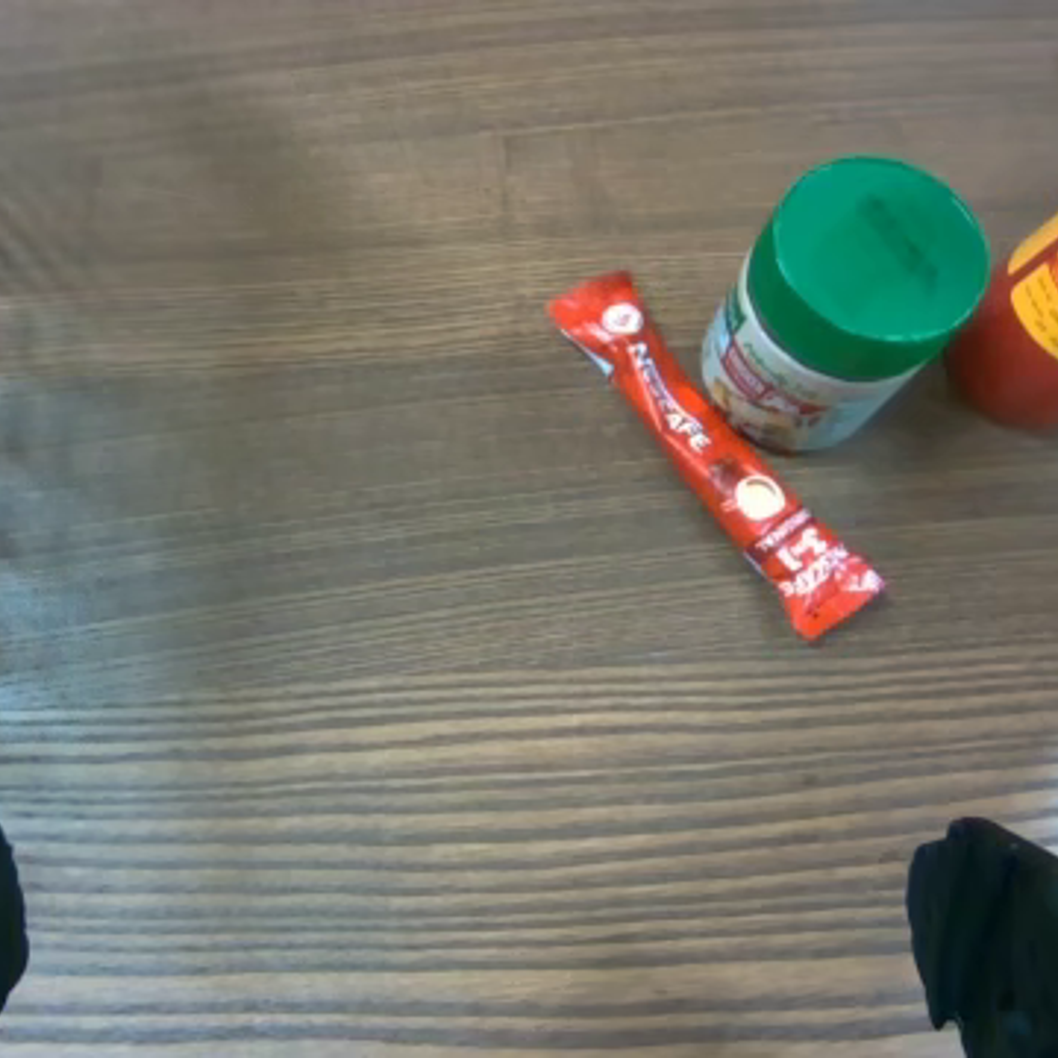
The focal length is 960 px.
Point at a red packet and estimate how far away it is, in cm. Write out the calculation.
Location: (827, 583)
Endpoints: (576, 289), (849, 617)
Size in pixels = √((849 - 576)² + (617 - 289)²) = 427 px
True size ≈ 15.2 cm
Depth = focal length · true size / size in pixels = 960 · 15.2 / 427 = 34.2 cm
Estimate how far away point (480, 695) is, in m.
0.321
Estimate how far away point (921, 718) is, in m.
0.323
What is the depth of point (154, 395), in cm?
35.2
